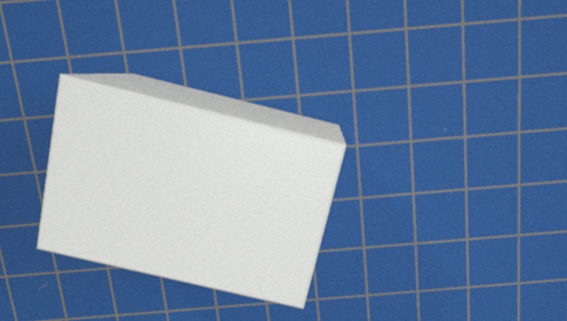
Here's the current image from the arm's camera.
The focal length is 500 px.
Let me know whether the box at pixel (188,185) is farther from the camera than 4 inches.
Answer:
Yes
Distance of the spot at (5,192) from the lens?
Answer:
Approx. 20.4 centimeters
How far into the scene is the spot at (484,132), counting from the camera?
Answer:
Approx. 18.7 centimeters
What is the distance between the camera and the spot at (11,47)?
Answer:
Approx. 19.4 centimeters
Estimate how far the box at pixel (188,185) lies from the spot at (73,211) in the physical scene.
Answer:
Approx. 3.3 centimeters
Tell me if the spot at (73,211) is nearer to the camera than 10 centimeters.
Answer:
No
